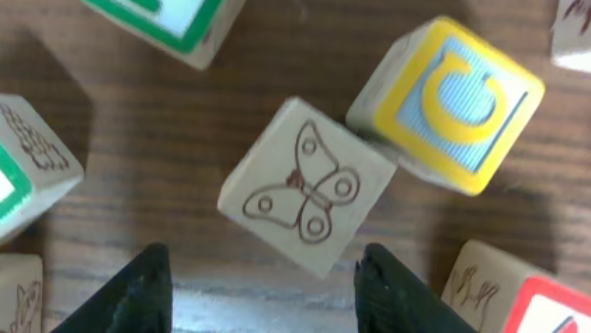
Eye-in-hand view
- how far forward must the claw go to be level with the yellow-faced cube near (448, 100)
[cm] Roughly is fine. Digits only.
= 2
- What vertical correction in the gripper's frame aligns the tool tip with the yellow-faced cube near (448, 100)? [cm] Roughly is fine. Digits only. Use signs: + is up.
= 3
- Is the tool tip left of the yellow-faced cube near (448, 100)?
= Yes
